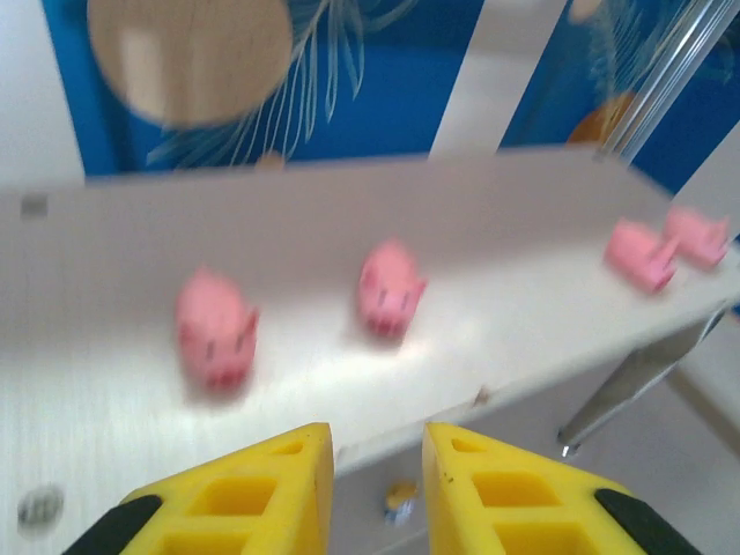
(1) Tell me by how much the spot at pixel 480,157 is farther from the camera than the spot at pixel 295,377.
(1) 29.1 centimetres (2) 18.6 centimetres
Solution: (2) 18.6 centimetres
(2) Is the spot at pixel 316,379 in excess of 10 centimetres from the lens?
(1) No (2) Yes
Solution: (2) Yes
(3) Give the depth of the spot at pixel 113,145 relative to the camera.
(1) 182.7 centimetres (2) 43.9 centimetres (3) 89.6 centimetres
Solution: (2) 43.9 centimetres
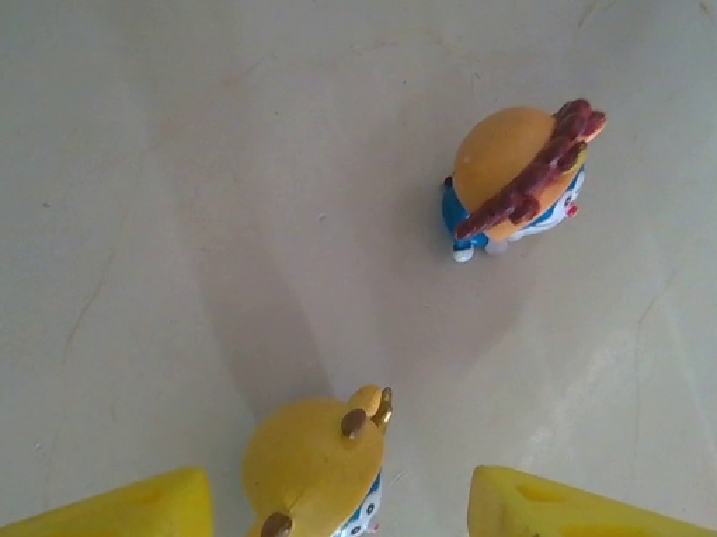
(4) Tell me by how much the spot at pixel 525,103 is farther from the camera than the spot at pixel 84,27.
(1) 3.3 centimetres (2) 5.0 centimetres (3) 2.2 centimetres
Solution: (3) 2.2 centimetres
(5) Is the spot at pixel 73,347 in excess of 7 centimetres from the lens?
(1) Yes (2) No
Solution: (1) Yes
(6) Give the depth of the spot at pixel 277,490 relative to the camera.
(1) 46.5 centimetres (2) 27.6 centimetres (3) 16.4 centimetres (4) 9.7 centimetres
Solution: (4) 9.7 centimetres
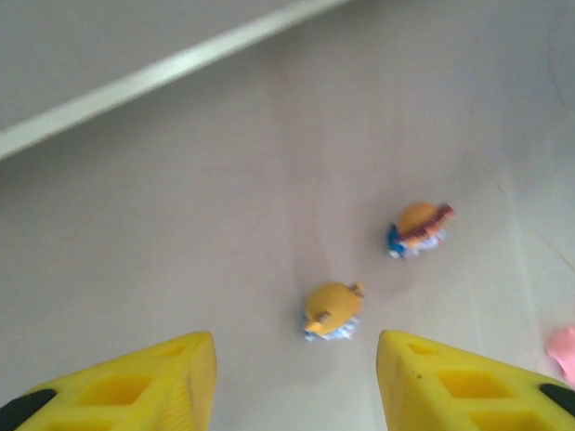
(7) Tell me by how much the spot at pixel 556,140 is farther from the camera than the spot at pixel 529,304.
(1) 6.1 centimetres (2) 2.9 centimetres
Solution: (1) 6.1 centimetres
(8) Is the spot at pixel 28,203 in excess of 50 centimetres from the lens?
(1) No (2) Yes
Solution: (1) No
(9) Give the depth of the spot at pixel 286,116 relative to the camera.
(1) 88.8 centimetres (2) 48.1 centimetres (3) 26.1 centimetres
Solution: (3) 26.1 centimetres
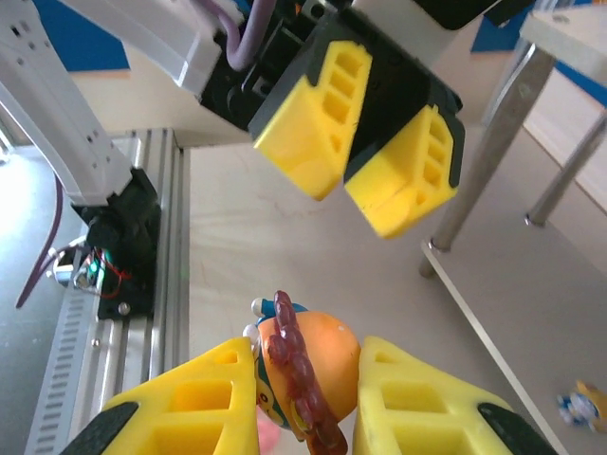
(10) Tell me by how much the spot at pixel 147,345 is farther from the camera than the spot at pixel 349,29.
(1) 30.6 centimetres (2) 16.3 centimetres
Solution: (1) 30.6 centimetres
(11) Is the spot at pixel 166,136 in excess of 120 centimetres from the lens?
(1) No (2) Yes
Solution: (1) No
(12) Give the depth of the spot at pixel 59,317 relative to the camera.
(1) 76.3 centimetres (2) 18.8 centimetres (3) 47.8 centimetres (4) 30.0 centimetres
Solution: (3) 47.8 centimetres
